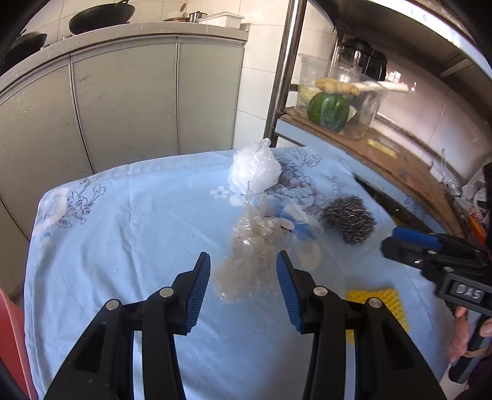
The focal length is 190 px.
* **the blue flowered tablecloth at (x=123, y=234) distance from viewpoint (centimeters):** 17.2
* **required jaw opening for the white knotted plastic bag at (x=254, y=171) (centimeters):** 6.2
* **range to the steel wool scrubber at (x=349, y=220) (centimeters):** 19.4
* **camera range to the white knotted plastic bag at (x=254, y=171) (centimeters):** 21.0
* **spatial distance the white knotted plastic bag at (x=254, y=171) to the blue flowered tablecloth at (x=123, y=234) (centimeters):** 16.1
